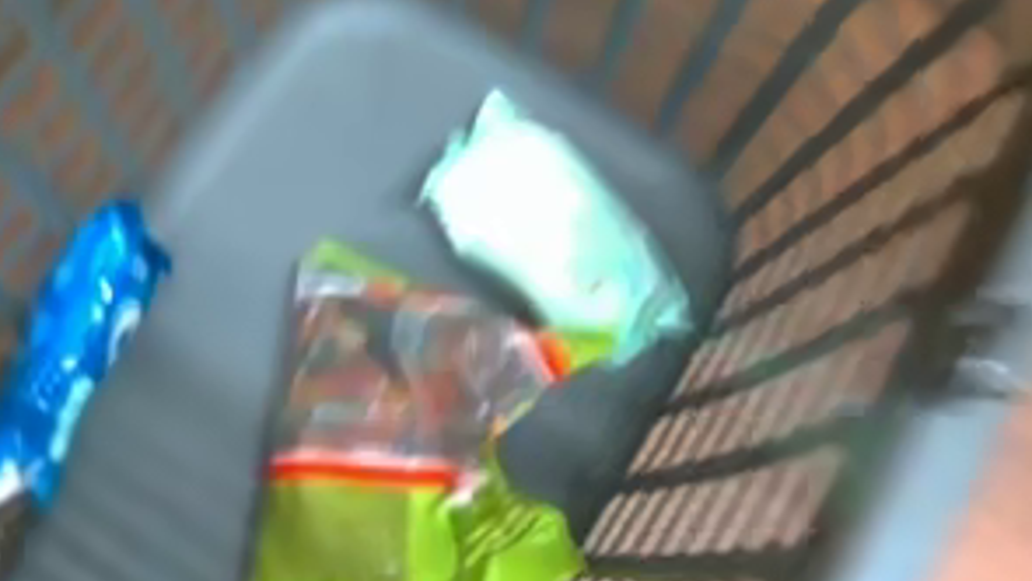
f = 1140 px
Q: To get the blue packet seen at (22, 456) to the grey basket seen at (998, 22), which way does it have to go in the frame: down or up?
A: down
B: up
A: B
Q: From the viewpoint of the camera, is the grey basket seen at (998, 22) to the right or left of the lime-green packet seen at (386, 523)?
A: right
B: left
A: A
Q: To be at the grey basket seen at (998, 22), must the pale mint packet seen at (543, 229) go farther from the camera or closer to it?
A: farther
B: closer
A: B
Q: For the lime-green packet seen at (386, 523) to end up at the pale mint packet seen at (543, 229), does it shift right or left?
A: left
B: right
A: B
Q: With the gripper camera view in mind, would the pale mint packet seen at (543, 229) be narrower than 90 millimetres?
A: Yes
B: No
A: A
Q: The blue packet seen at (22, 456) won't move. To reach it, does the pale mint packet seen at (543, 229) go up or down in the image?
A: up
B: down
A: B
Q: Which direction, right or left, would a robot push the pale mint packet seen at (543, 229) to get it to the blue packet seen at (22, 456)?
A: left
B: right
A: A
